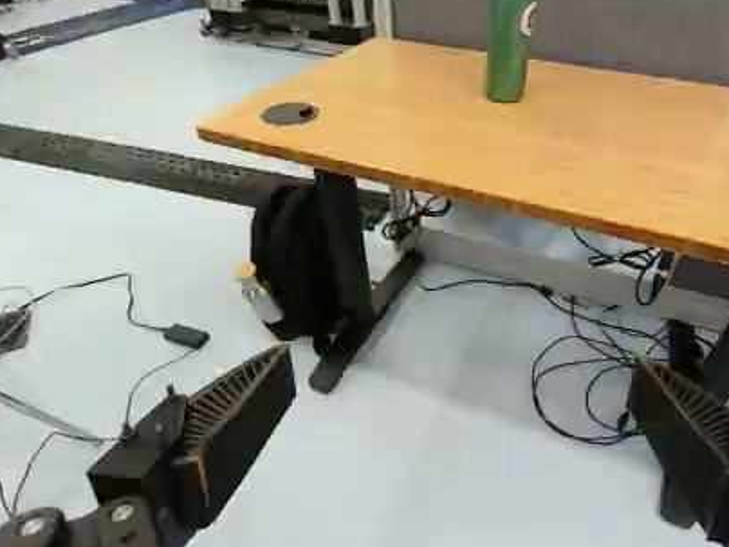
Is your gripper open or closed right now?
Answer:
My gripper is open.
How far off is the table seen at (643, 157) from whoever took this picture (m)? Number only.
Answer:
0.563
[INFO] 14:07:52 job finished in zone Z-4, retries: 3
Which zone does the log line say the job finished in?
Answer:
The job finished in zone Z-4.
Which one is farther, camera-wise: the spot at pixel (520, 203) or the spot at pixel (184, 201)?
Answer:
spot at pixel (184, 201)
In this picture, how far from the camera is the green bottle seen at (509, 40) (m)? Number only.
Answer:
0.674
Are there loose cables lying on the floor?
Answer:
Yes, there are loose cables on the floor.
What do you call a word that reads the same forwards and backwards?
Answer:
A palindrome
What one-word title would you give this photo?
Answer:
Workspace
